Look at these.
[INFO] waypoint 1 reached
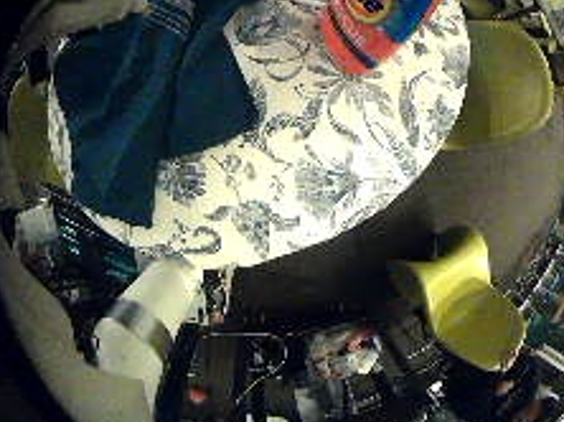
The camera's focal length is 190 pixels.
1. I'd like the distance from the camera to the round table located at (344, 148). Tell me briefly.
Roughly 9.1 inches from the viewpoint.
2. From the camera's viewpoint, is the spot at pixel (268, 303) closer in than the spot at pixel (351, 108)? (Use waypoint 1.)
no
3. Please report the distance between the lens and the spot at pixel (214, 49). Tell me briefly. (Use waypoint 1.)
About 7.0 inches from the camera.
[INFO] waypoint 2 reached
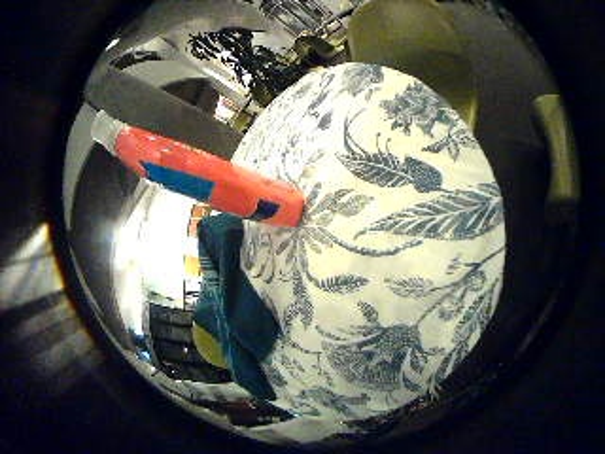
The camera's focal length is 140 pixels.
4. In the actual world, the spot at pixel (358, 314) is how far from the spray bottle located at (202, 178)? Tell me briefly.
Approximately 6.1 inches.
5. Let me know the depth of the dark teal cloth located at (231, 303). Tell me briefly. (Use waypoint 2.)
Estimated at 6.4 inches.
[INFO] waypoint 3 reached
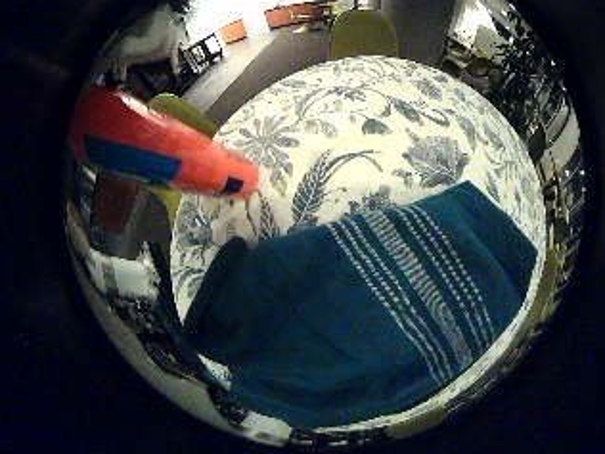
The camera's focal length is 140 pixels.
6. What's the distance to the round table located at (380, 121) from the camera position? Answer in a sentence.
The camera is 5.4 inches from the round table located at (380, 121).
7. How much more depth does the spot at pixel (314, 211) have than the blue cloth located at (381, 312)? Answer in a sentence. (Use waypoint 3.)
The spot at pixel (314, 211) sits 2.3 inches further back.
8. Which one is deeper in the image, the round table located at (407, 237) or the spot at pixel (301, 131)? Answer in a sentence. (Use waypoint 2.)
The spot at pixel (301, 131) lies farther out.
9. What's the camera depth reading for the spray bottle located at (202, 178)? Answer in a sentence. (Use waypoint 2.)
It's roughly 3.3 inches from the lens.
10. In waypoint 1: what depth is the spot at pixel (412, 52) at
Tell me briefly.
Looks like 7.3 inches.
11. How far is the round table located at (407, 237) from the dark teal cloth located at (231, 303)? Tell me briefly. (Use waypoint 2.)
Best guess: 10.4 inches.
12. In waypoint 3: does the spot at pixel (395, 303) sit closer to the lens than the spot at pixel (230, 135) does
yes
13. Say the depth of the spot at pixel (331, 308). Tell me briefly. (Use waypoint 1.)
50.6 inches.
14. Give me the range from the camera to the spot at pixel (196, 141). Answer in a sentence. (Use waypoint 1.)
That's 8.4 inches.
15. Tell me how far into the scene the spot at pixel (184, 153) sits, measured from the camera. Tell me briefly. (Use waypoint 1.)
Roughly 8.8 inches from the viewpoint.
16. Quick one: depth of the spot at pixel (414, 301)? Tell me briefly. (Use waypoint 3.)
Maybe 3.4 inches.
